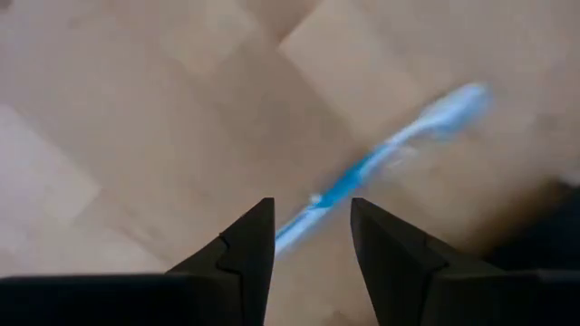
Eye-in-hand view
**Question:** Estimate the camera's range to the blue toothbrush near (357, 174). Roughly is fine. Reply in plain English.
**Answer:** Somewhere near 7 inches.

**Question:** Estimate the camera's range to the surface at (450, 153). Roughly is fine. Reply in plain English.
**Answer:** Somewhere near 7 inches.

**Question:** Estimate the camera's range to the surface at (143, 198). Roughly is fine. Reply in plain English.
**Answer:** Somewhere near 7 inches.

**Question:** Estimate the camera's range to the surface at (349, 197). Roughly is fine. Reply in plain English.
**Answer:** Somewhere near 7 inches.

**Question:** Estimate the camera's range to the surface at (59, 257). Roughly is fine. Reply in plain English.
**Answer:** Somewhere near 8 inches.

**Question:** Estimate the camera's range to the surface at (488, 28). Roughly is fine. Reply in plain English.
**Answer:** Somewhere near 6 inches.

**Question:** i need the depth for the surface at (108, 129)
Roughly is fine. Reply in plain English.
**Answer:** It's about 7 inches away.

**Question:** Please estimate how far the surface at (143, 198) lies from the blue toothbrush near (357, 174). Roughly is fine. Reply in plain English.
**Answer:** Approximately 5 inches.

